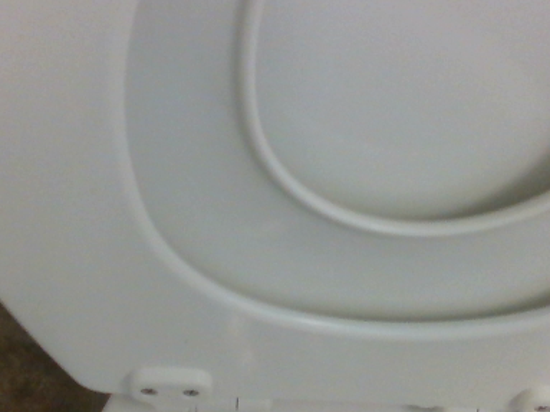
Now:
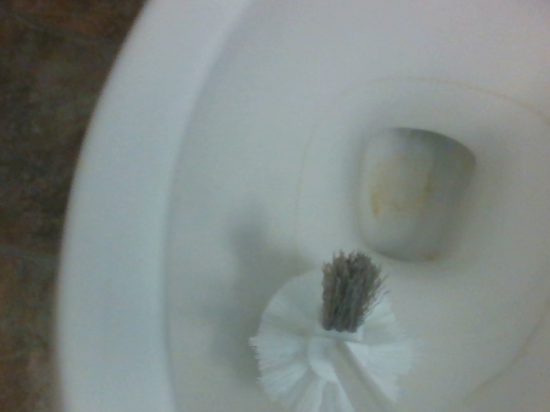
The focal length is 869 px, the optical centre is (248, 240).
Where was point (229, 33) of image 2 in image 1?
out of view
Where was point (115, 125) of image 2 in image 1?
out of view
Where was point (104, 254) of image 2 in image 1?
out of view
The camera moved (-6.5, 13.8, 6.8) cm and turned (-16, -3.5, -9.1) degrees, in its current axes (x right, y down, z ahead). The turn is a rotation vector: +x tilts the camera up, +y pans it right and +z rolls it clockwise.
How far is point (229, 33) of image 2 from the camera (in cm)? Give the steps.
Match in image 1: out of view, so can't triangulate
Depth ≈ 35.5 cm
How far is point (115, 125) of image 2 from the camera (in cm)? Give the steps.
Match in image 1: out of view, so can't triangulate
Depth ≈ 33.8 cm
